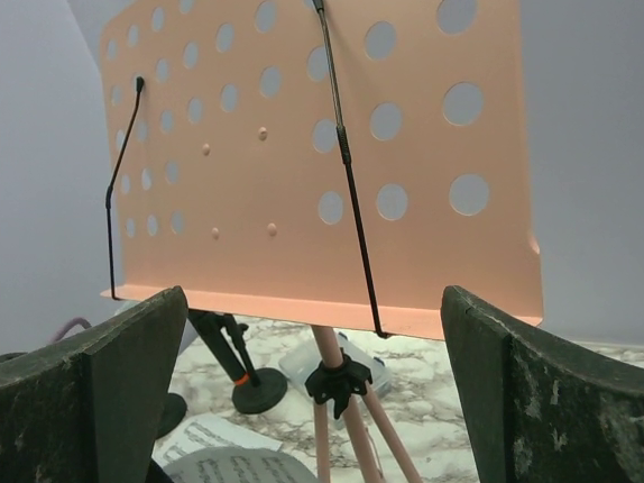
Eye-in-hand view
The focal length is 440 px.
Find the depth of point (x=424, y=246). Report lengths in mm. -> about 224 mm
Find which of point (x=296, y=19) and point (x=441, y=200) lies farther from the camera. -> point (x=296, y=19)
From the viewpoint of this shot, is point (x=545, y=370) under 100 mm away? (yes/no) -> yes
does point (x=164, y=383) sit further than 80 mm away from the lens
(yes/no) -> yes
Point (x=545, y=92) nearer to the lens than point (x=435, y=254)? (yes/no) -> no
